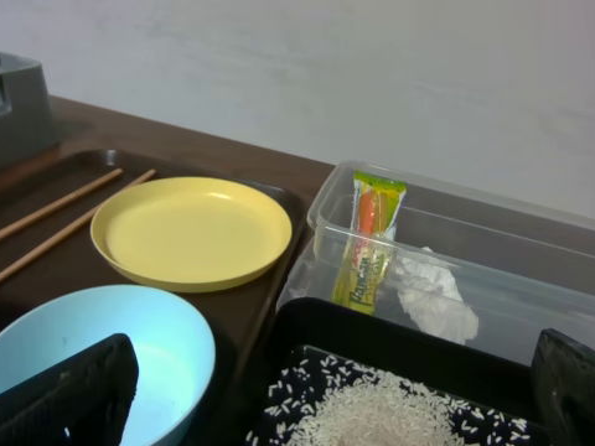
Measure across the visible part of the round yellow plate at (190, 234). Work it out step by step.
Real span ~ 18.0 cm
Edge pixels: (92, 234), (290, 234)
Apparent span = 290 - 92 = 198 px
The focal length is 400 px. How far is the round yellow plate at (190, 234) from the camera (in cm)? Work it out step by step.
Distance from the camera = focal length * real span / apparent span = 400 * 18.0 / 198 = 36.4 cm
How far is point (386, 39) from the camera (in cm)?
52.6
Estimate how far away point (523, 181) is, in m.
0.566
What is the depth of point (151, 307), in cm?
26.4
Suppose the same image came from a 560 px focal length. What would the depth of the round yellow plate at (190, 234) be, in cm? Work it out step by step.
Distance from the camera = focal length * real span / apparent span = 560 * 18.0 / 198 = 50.9 cm
